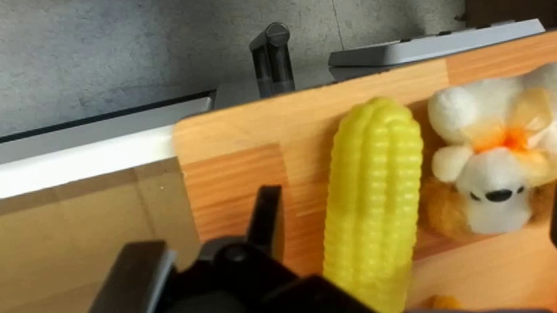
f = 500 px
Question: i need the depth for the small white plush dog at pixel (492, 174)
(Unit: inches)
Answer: The depth is 6.3 inches.

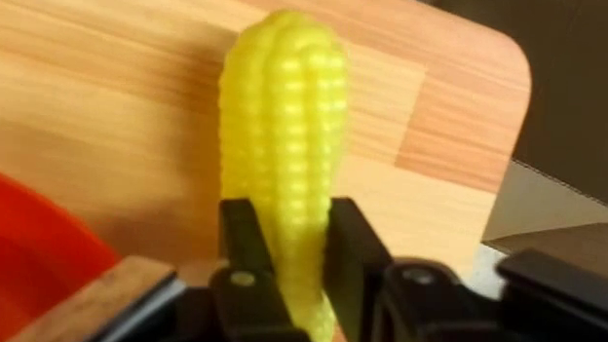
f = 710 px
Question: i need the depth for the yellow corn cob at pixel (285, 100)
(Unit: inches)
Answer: The depth is 6.5 inches.

